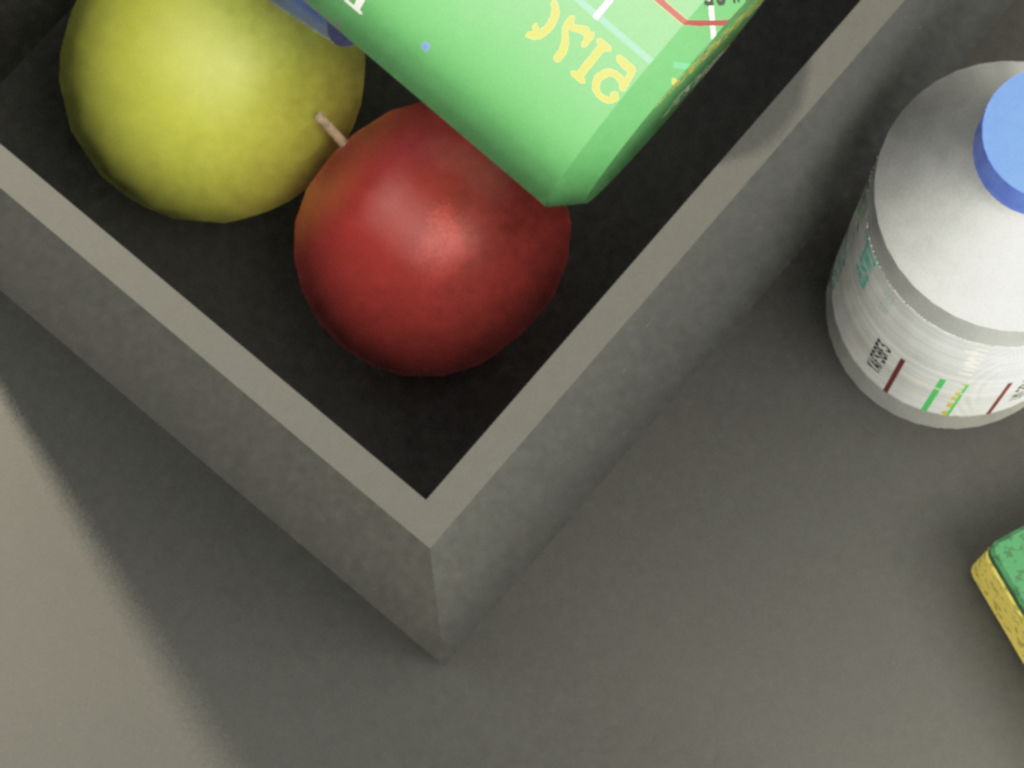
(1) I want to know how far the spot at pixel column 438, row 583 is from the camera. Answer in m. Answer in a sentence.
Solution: The z-distance from the camera to the spot at pixel column 438, row 583 is 0.632 metres.
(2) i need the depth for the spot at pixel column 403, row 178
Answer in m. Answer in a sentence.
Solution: By my estimate, the spot at pixel column 403, row 178 is 0.698 metres from the camera.
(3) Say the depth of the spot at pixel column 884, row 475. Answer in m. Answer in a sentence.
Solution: In this image, the depth of the spot at pixel column 884, row 475 is roughly 0.762 metres.
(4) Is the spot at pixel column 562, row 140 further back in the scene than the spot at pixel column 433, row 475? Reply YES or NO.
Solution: NO.
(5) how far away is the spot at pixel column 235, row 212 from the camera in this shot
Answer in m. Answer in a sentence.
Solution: The depth of the spot at pixel column 235, row 212 is 0.734 metres.
